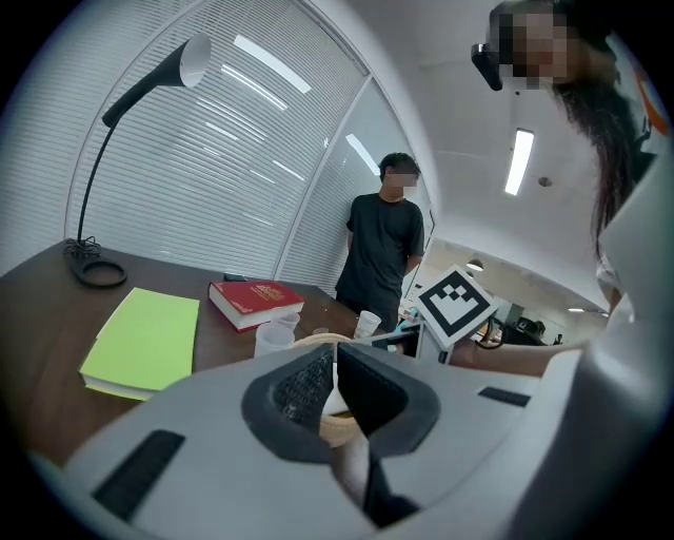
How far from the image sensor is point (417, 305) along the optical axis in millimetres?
148

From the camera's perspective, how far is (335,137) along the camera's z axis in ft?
2.628

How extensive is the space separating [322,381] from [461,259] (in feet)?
15.241

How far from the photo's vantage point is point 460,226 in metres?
2.827

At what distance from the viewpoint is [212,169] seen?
1.593 ft

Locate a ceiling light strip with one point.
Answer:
[517, 161]

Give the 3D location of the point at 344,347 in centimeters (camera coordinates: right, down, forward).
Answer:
(0.6, 5.2, 9.7)

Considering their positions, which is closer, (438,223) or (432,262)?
(438,223)

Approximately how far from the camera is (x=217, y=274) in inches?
21.39

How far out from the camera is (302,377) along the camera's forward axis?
7.0 centimetres

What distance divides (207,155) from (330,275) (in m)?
1.036

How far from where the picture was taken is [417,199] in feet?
6.537

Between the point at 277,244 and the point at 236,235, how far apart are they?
0.738 feet

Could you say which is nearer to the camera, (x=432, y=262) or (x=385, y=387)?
(x=385, y=387)

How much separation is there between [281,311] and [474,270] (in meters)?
4.803

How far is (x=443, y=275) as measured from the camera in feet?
0.489

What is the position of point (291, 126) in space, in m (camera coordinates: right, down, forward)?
(-0.225, -0.705, 0.622)

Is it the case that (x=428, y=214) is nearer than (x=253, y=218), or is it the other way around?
(x=253, y=218)
